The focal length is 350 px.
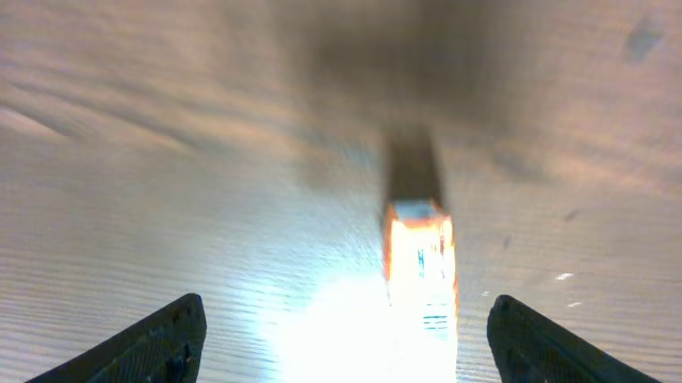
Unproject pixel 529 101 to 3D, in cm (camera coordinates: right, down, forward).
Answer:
(9.8, -4.8, 18.2)

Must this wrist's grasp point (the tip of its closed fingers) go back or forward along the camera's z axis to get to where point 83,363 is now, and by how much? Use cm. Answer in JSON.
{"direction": "back", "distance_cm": 3.5}

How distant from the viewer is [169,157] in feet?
0.630

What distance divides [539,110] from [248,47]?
158mm

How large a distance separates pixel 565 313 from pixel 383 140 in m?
0.143

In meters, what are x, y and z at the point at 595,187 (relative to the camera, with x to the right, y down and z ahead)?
(0.136, -0.002, 0.186)

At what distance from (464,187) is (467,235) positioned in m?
0.027

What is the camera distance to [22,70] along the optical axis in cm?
18.9

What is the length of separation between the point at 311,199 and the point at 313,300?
5.9 cm

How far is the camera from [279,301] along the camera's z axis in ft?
0.655

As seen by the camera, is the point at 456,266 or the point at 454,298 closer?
the point at 454,298

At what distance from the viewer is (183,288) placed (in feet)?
0.659

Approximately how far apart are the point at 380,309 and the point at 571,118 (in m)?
0.146

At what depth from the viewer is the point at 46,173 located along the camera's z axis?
0.196 m

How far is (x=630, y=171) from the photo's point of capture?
0.605 feet

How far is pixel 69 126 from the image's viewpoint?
0.192 m

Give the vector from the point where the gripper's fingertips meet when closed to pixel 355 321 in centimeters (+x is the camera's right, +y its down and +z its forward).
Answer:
(0.8, 4.1, 10.4)

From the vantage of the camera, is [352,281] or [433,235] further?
[352,281]

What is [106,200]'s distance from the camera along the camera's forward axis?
196mm

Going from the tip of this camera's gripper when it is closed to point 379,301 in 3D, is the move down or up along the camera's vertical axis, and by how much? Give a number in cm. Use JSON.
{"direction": "down", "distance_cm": 2.9}

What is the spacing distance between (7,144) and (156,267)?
10.8 centimetres

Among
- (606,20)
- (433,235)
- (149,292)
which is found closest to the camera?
(433,235)

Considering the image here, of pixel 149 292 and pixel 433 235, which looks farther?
pixel 149 292

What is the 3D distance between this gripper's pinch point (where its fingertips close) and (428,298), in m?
0.060

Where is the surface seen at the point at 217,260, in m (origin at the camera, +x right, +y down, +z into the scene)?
(-0.072, 0.039, 0.198)

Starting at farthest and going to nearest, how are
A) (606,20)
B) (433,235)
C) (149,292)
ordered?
(149,292) → (606,20) → (433,235)

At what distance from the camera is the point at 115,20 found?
0.605 feet
